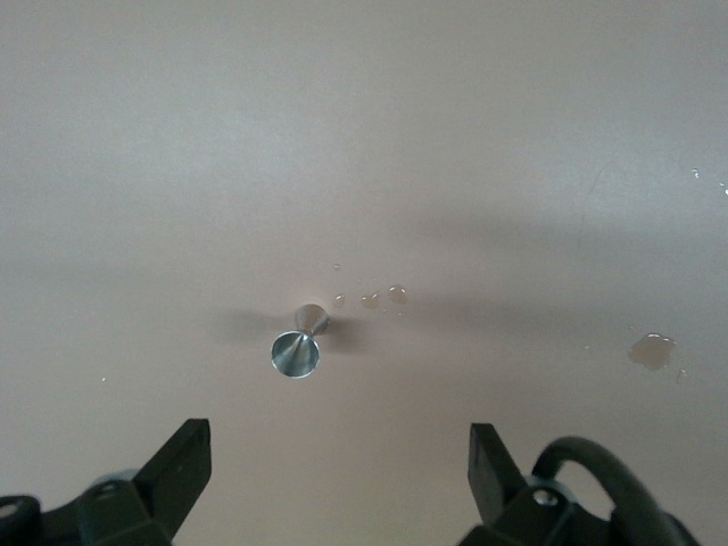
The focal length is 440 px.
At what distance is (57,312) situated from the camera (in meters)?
0.549

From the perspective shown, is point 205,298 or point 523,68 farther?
point 205,298

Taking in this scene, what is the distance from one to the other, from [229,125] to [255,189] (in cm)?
7.6

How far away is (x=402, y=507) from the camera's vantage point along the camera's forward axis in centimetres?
59.9

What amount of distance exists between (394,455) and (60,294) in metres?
0.471

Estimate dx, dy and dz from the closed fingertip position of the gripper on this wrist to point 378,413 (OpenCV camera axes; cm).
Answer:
(2.4, 11.3, 40.7)

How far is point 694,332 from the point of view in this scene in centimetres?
54.2

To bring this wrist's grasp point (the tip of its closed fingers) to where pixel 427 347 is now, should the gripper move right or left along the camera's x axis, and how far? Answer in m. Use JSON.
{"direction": "right", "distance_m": 0.085}

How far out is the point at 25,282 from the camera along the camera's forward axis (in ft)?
1.777

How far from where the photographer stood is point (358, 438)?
1.898 feet

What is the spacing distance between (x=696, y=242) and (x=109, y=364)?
0.740 m

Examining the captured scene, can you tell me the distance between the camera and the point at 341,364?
0.558 m

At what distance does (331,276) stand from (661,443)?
0.483 meters

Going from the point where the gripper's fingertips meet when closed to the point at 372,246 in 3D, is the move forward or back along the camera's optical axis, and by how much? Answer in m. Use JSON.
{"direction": "forward", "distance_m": 0.362}

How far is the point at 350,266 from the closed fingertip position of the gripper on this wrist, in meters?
0.375

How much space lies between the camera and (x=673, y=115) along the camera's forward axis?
490 mm

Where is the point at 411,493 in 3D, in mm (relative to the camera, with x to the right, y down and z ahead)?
(59, 291, 594)

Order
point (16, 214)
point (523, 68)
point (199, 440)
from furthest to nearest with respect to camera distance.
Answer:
1. point (16, 214)
2. point (523, 68)
3. point (199, 440)

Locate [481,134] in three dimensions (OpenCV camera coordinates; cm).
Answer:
(12.9, -16.2, 49.8)

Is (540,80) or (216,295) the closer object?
(540,80)

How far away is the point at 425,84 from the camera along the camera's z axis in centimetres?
48.8

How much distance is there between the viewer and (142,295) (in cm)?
54.3

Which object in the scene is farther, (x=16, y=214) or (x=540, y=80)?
(x=16, y=214)

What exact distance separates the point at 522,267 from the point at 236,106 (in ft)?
1.254

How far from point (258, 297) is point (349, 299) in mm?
112

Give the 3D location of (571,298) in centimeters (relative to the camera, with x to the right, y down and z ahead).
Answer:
(24.9, 2.5, 53.5)

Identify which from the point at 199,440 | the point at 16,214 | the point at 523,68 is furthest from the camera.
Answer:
the point at 16,214
